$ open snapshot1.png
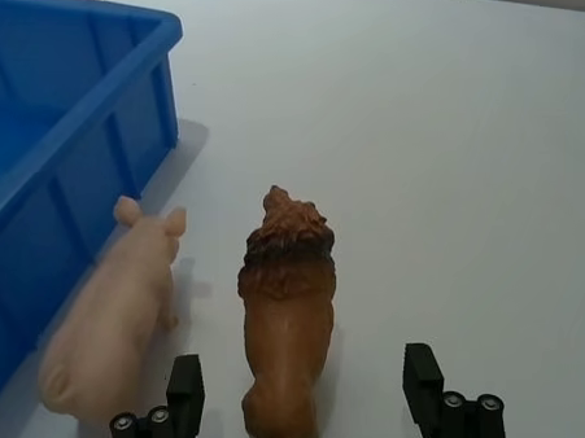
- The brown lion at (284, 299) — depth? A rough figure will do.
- 16 cm
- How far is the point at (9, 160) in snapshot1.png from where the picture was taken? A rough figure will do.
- 29 cm
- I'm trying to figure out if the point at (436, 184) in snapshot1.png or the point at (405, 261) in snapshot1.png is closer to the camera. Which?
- the point at (405, 261) in snapshot1.png
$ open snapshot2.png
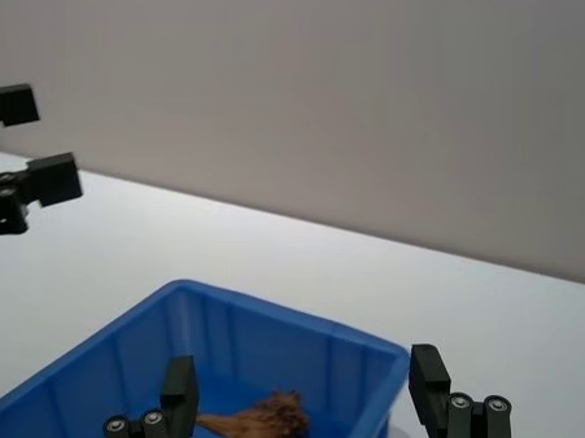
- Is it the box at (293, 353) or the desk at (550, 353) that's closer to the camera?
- the box
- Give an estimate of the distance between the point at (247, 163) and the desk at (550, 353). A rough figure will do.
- 40 cm
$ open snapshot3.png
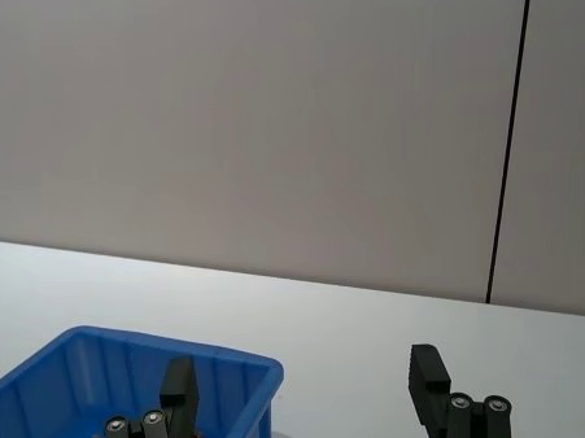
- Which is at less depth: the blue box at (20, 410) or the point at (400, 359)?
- the blue box at (20, 410)
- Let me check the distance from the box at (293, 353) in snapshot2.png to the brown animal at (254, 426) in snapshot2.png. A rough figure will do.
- 5 cm
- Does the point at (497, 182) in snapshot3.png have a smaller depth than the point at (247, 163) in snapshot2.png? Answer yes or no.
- yes
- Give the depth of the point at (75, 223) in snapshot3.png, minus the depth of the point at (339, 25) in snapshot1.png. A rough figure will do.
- 29 cm
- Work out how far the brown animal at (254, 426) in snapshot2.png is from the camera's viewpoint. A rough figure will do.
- 30 cm
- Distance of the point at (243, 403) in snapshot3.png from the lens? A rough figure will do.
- 36 cm
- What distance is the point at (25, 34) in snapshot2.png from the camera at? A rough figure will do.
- 75 cm
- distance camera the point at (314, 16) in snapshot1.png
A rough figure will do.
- 44 cm
